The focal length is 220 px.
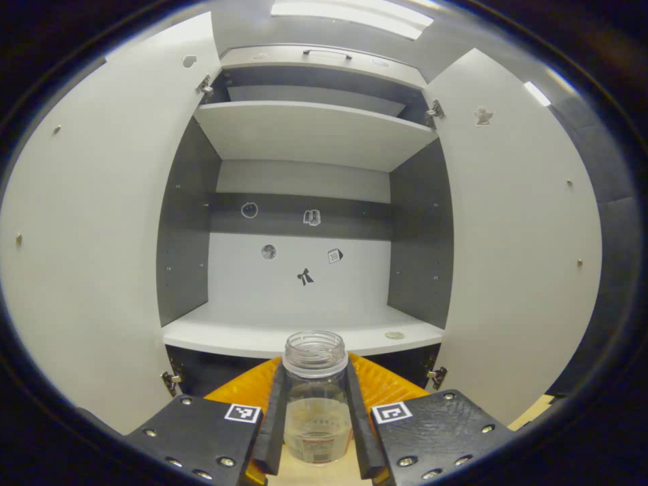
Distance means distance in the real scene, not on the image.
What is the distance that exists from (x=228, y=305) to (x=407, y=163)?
0.652m

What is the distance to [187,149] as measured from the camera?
12.40 inches

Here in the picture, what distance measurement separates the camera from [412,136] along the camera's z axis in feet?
1.331

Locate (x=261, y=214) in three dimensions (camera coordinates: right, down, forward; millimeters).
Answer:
(-170, -87, 566)

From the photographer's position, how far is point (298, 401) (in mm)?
90

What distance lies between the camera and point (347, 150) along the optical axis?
0.512 metres

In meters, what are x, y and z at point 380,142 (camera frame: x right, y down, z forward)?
(0.137, -0.272, 0.454)

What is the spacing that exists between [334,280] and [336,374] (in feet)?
1.597

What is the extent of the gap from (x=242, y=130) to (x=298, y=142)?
141 mm

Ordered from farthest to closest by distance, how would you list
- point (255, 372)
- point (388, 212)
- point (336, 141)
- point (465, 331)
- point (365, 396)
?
point (388, 212), point (336, 141), point (465, 331), point (255, 372), point (365, 396)

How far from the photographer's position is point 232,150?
1.651 ft

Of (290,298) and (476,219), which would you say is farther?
(290,298)

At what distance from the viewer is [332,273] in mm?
592

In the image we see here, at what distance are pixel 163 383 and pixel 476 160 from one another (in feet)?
2.145

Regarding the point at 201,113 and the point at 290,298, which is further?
the point at 290,298

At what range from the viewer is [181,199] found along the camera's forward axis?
336mm

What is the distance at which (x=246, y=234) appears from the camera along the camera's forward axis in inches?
21.85

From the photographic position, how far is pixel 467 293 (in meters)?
0.295

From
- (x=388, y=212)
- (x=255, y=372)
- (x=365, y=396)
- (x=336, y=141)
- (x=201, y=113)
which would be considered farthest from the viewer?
(x=388, y=212)

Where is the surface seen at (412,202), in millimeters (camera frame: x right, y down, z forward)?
(226, -116, 509)

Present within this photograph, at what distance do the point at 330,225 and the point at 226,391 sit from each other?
0.545m

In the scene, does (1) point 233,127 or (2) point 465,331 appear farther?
(1) point 233,127

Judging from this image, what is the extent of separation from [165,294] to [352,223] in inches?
19.85
